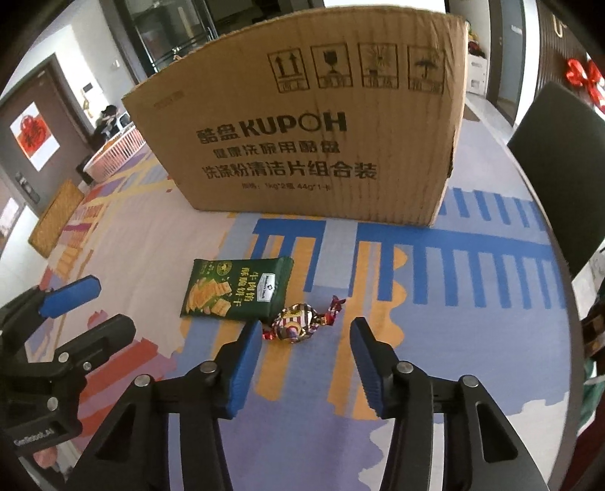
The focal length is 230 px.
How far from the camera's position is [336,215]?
0.589 ft

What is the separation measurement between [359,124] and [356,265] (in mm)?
93

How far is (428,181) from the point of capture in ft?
0.401

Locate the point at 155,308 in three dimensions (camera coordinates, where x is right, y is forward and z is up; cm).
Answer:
(-13.7, 17.7, -4.4)

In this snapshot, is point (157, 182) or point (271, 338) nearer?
point (271, 338)

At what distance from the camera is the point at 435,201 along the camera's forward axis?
0.441ft

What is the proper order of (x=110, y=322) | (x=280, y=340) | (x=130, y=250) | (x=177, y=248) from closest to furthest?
(x=110, y=322) < (x=280, y=340) < (x=177, y=248) < (x=130, y=250)

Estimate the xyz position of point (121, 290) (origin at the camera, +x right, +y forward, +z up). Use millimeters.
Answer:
(-206, 200, -33)

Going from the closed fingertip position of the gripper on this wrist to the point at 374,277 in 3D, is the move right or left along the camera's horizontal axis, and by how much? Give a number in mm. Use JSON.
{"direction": "right", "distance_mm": 45}

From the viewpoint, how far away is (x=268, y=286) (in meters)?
0.151

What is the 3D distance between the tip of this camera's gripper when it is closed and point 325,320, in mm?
12

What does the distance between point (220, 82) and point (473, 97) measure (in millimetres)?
509

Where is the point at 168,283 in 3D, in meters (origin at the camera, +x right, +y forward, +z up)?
(-0.127, 0.188, -0.022)

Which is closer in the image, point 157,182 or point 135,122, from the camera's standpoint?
point 135,122

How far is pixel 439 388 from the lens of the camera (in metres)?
0.062

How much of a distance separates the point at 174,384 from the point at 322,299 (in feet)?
0.348

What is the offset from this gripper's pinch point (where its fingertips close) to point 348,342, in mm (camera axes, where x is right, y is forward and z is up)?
(24, 4, -13)

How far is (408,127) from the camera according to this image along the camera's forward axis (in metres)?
0.095

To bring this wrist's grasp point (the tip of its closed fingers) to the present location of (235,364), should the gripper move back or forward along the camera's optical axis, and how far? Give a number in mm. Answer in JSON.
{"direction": "back", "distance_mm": 50}

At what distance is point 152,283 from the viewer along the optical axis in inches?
7.61

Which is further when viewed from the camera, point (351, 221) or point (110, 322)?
point (351, 221)

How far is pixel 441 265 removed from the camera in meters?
0.145

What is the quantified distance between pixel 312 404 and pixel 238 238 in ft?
0.473

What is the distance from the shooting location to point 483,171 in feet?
0.603

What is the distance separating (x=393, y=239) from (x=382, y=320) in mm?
62

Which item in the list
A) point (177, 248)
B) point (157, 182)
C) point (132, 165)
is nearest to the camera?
point (177, 248)

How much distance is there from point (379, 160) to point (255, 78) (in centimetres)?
8.3
